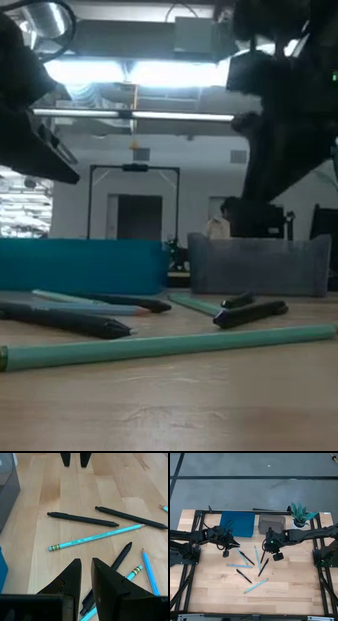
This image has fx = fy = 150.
Q1. Checking alignment with the pencil near (148, 571): does the arm go left or right?
A1. Right

Q2. how far to the pen near (120, 556) from the fingertips
(Unit: cm)
A2. Approximately 15.1 centimetres

Q3. How far must I push the gripper forward so the fingertips line up with the pencil near (148, 571), in cm?
A3. Approximately 10.3 centimetres

